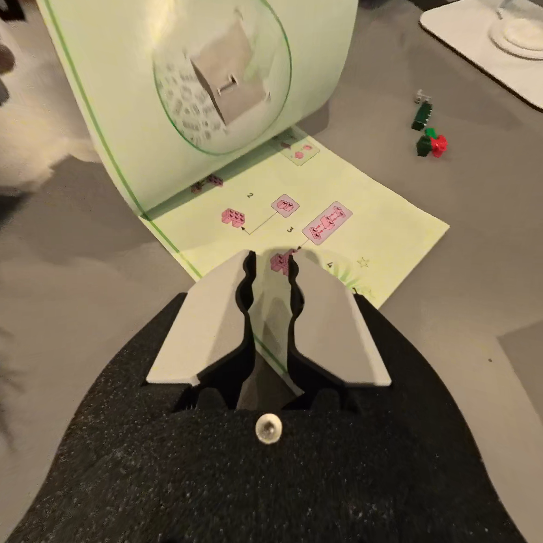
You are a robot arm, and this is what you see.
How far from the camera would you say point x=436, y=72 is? Close to 0.268 metres.
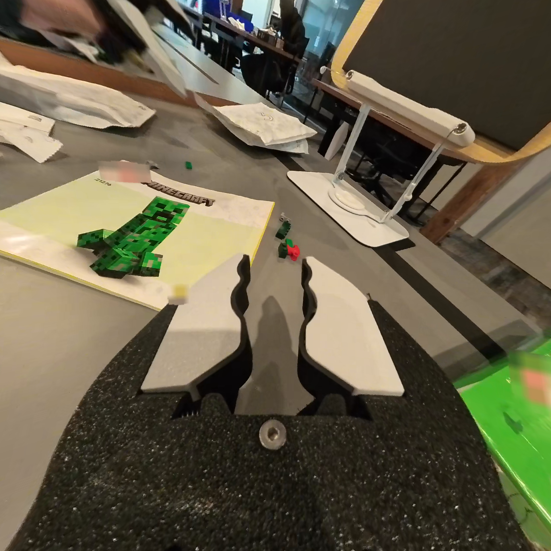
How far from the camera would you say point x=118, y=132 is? Close to 0.337 metres.
